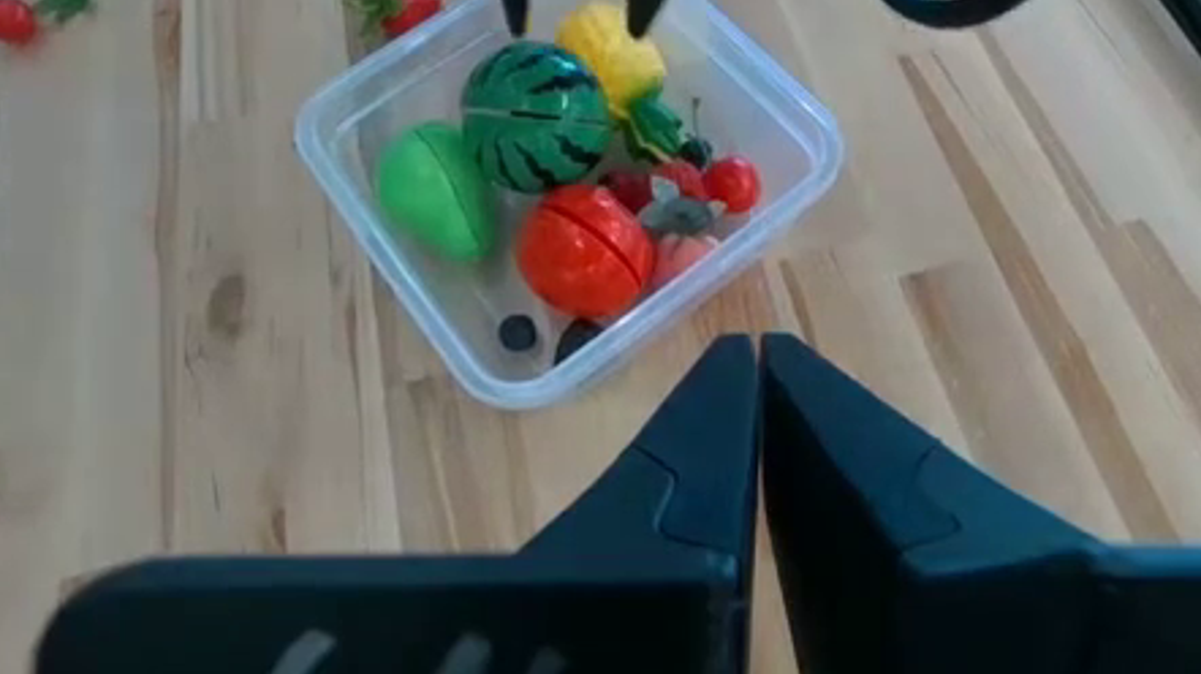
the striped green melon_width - 59 mm.
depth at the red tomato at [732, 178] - 388 mm.
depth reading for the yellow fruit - 390 mm.
